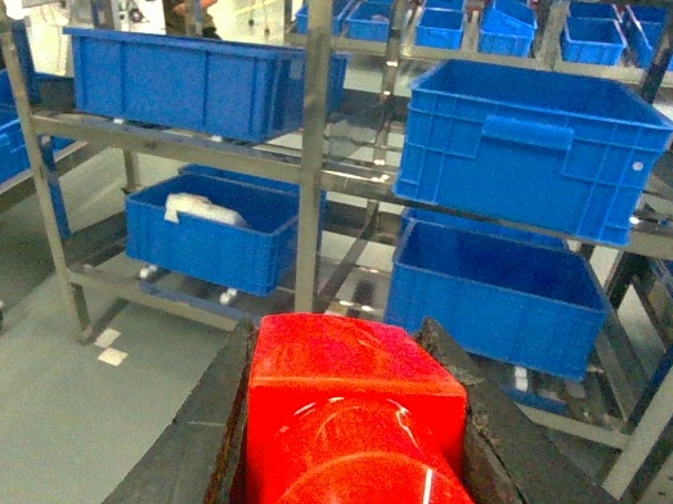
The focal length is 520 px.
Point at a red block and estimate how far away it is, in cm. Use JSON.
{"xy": [350, 413], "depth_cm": 7.1}
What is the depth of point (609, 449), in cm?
124.0
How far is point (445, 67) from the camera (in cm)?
97.1
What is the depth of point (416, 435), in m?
0.07
